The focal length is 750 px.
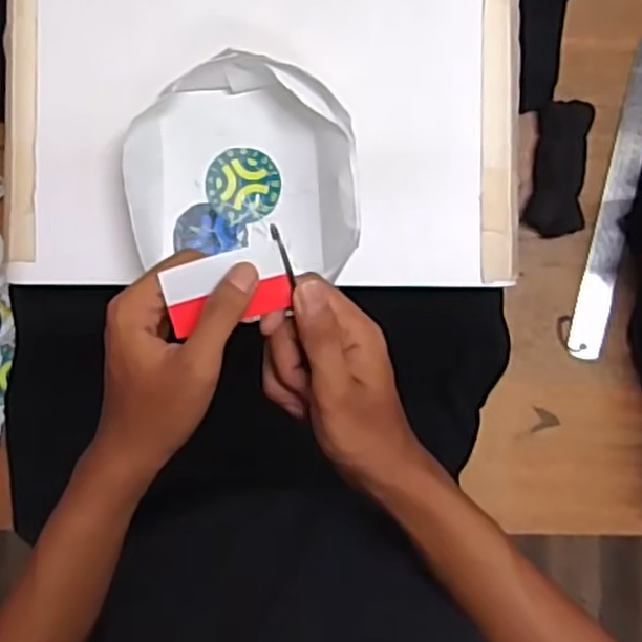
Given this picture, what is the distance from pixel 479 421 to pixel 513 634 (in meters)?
0.336

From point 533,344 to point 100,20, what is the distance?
0.500 meters

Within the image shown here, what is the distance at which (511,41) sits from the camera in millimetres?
595

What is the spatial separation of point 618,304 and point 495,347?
144mm

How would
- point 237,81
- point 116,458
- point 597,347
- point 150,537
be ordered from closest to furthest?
point 116,458
point 150,537
point 237,81
point 597,347

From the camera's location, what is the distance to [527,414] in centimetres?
76.1

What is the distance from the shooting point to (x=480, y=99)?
0.582 metres

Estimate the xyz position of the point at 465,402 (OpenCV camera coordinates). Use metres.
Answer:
(0.134, 0.076, 0.735)

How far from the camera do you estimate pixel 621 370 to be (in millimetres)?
770

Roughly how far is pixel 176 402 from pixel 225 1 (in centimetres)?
33.9

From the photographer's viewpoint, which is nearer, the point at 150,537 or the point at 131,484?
the point at 131,484

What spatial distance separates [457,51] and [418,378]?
0.299 meters

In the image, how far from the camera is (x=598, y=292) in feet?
2.522

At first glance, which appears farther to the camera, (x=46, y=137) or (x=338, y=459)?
(x=46, y=137)

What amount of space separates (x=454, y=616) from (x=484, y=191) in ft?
1.030

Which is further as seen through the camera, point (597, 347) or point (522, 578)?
point (597, 347)

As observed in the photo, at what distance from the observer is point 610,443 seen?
0.766 meters

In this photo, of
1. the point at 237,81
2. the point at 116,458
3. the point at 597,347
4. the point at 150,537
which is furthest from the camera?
the point at 597,347

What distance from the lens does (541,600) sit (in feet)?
1.427

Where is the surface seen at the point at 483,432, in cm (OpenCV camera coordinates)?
(15.3, 10.7, 75.4)

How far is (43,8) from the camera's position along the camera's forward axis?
21.74 inches

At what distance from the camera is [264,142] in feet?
1.860

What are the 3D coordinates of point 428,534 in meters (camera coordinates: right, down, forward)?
(0.059, 0.121, 0.441)
